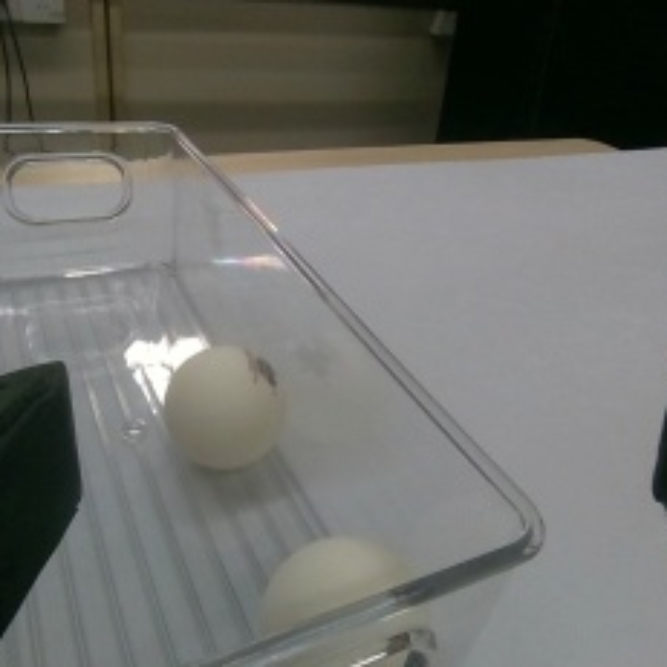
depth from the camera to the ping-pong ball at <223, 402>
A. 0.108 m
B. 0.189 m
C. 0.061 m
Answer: B
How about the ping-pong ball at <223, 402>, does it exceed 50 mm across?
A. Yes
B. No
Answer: B
